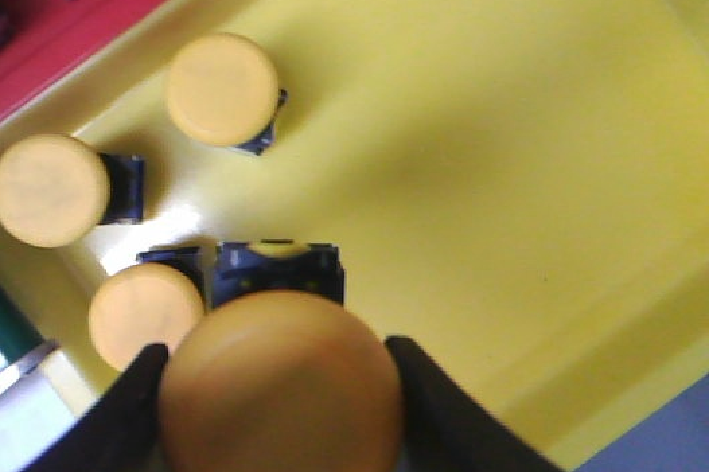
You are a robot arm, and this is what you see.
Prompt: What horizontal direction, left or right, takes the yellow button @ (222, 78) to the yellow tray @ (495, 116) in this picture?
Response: right

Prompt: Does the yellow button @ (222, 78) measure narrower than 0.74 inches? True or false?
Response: false

